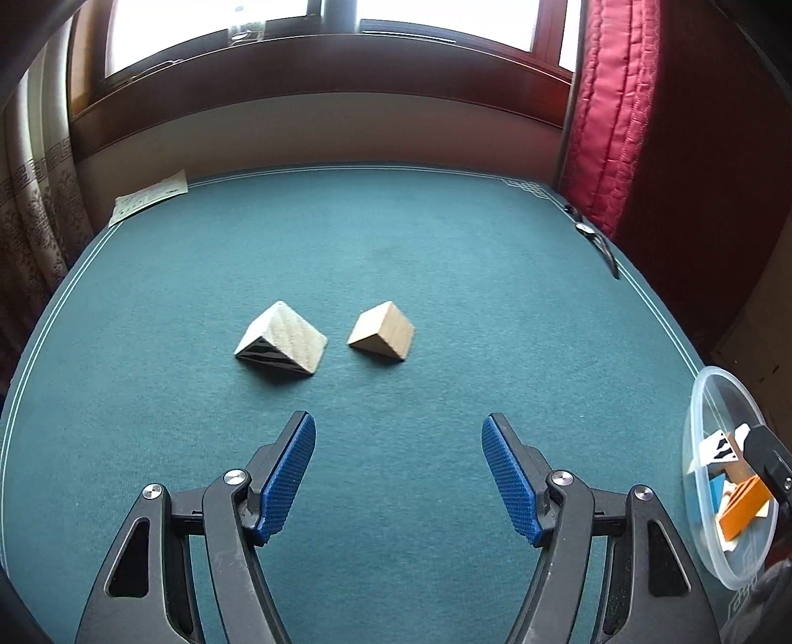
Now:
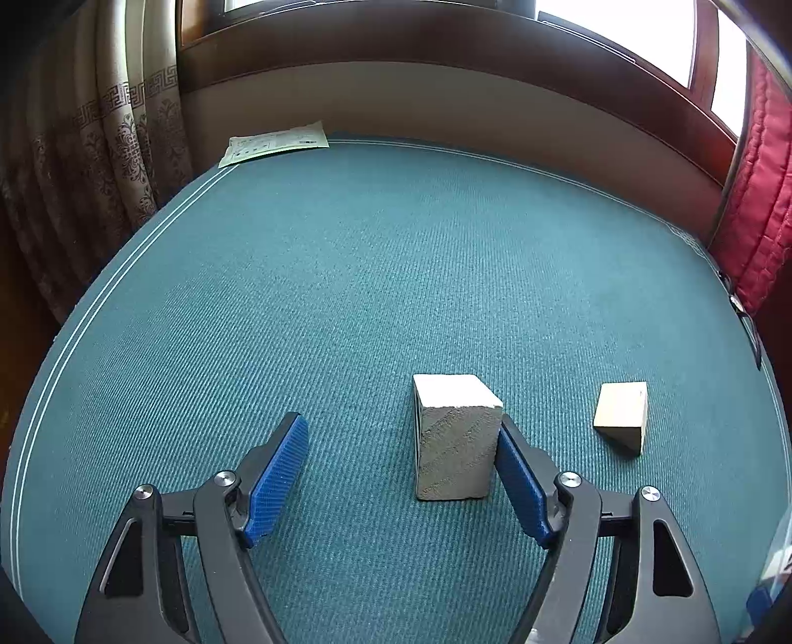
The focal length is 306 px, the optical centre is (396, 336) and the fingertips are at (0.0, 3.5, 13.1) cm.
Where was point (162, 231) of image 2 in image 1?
[74, 286]
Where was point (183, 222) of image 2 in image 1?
[89, 276]
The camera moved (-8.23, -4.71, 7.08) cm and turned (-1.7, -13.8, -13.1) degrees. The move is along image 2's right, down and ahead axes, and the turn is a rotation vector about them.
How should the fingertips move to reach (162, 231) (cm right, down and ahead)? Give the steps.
Match in image 1: (74, 286)
Lens distortion: too large to triangulate
Depth by eye ≈ 20.9 cm
Right of the camera ≈ -21.6 cm
Down from the camera ≈ -9.7 cm
From the fingertips = (right, down, depth) - fingertips = (-21.6, -9.7, 20.9) - (0.0, 3.5, 13.1) = (-21.6, -13.2, 7.8) cm
Is that point where the fingertips would close? no
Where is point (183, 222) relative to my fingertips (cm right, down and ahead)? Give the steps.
Match in image 1: (89, 276)
Lens distortion: too large to triangulate
Depth by eye ≈ 21.7 cm
Right of the camera ≈ -19.6 cm
Down from the camera ≈ -10.6 cm
From the fingertips = (right, down, depth) - fingertips = (-19.6, -10.6, 21.7) - (0.0, 3.5, 13.1) = (-19.6, -14.1, 8.6) cm
Is that point where the fingertips would close? no
